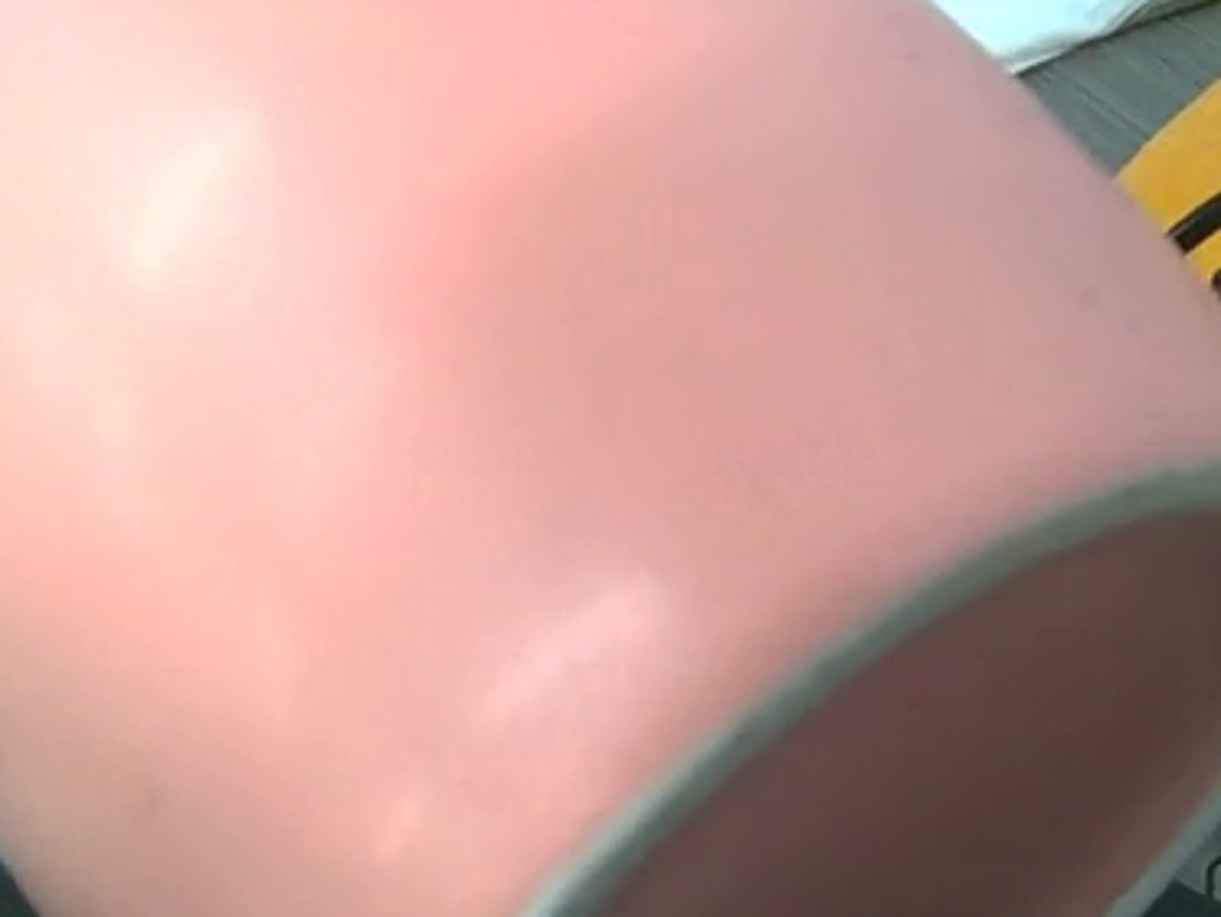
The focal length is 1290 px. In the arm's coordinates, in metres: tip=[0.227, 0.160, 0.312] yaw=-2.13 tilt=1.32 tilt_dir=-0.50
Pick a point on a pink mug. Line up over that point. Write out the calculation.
Pink mug: at (587, 561)
Going straight down, the gripper lands at: (599, 756)
Offset right in the picture ≈ 0.024 m
Offset up in the picture ≈ -0.026 m (as if seen from straight overhead; perspective puts the point's pixel above the landing spot)
Picture right, in the arm's axes = (cos(yaw), sin(yaw)) = (cos(-2.13), sin(-2.13)) = (-0.531, -0.848)
Picture up, in the arm's axes = (-sin(yaw), cos(yaw)) = (0.848, -0.531)
Move = offset right × picture right + offset up × picture up = 0.024 × (-0.531, -0.848) + (-0.026) × (0.848, -0.531) = (-0.035, -0.007) m
New position = tip + move = (0.227, 0.160) + (-0.035, -0.007) = (0.192, 0.153) m
Distance to move = √((-0.035)² + (-0.007)²) = 0.036 m
Lined up before moving (within 0.02 m)? 0.036 ≥ 0.02, so no
